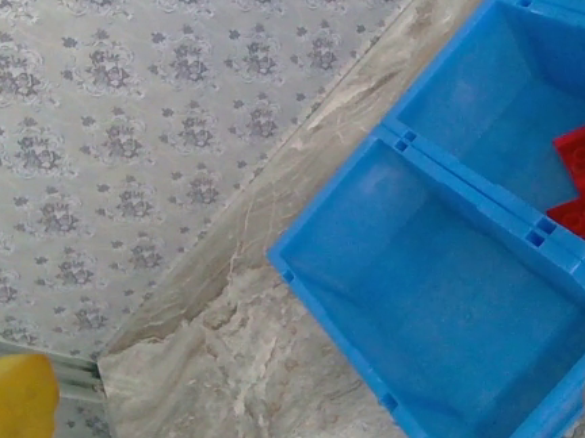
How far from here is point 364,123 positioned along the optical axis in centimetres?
61.7

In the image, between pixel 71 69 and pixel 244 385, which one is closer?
pixel 71 69

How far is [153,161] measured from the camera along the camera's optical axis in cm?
63.5

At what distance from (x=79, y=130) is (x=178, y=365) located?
0.962 feet

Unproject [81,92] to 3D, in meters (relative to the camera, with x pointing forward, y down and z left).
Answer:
(0.549, -0.132, 0.218)

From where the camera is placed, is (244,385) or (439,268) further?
(244,385)

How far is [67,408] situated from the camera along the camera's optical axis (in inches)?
28.23

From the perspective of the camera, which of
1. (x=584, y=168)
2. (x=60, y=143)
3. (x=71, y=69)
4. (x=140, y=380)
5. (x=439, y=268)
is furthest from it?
(x=140, y=380)

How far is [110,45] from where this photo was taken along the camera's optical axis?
53.4 cm

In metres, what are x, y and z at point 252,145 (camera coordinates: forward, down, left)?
(0.686, -0.096, 0.051)

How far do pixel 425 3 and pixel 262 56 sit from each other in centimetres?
21.4

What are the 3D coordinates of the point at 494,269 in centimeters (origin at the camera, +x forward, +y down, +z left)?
(45.5, 4.3, -17.4)

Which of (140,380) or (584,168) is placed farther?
(140,380)

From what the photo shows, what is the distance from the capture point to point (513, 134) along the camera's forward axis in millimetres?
490

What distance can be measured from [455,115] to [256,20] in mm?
258

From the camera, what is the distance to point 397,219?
512mm

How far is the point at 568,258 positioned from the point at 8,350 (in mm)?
649

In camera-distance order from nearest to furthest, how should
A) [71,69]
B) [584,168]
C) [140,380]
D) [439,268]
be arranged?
[584,168]
[439,268]
[71,69]
[140,380]

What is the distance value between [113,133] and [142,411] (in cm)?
32.9

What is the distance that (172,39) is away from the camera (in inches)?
22.08

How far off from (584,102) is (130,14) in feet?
1.45

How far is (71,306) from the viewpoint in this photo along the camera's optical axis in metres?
0.70

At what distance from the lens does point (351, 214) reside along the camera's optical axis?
1.577ft
